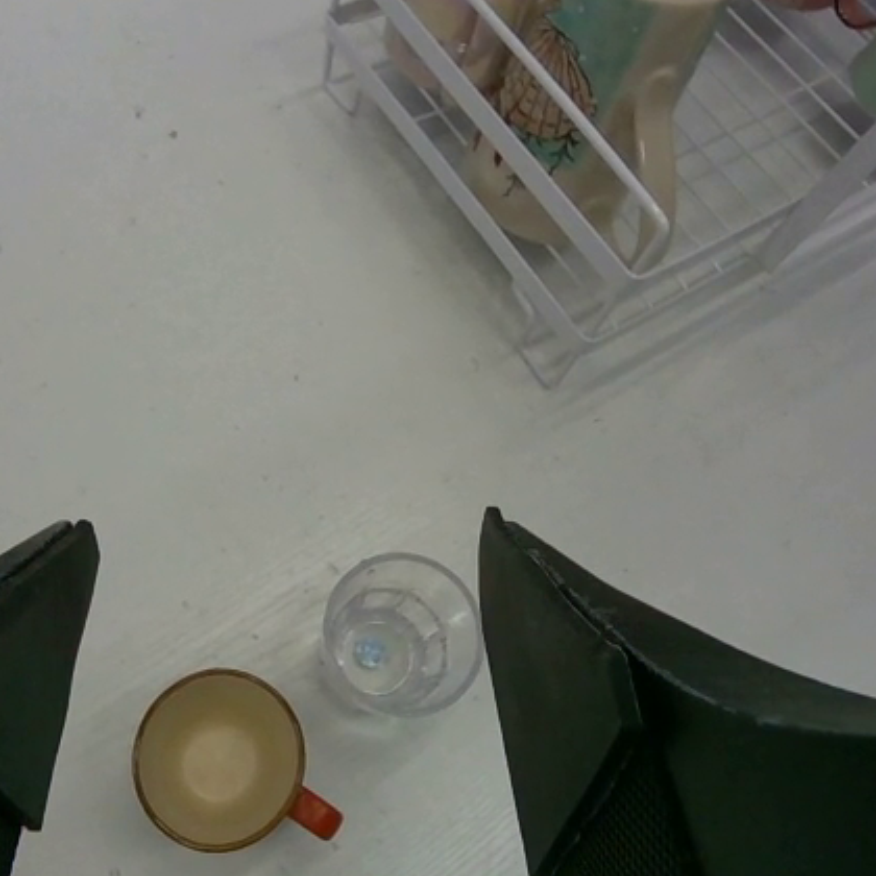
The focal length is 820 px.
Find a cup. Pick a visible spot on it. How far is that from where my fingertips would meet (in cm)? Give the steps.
Where the fingertips would meet: at (278, 576), depth ≈ 14.8 cm
Cup: at (220, 743), depth ≈ 30.9 cm
Ahead = object depth - fingertip depth = 30.9 - 14.8 = 16.1 cm
Right of the fingertips ≈ -3.1 cm
Down from the fingertips ≈ 9.0 cm
Distance = sqrt(ahead^2 + right^2 + down^2) = sqrt(16.1^2 + (-3.1)^2 + 9.0^2) = 18.7 cm
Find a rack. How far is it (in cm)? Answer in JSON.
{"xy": [785, 169], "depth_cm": 54.1}
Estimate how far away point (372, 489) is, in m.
0.413
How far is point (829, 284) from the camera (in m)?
0.505
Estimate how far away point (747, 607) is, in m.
0.409
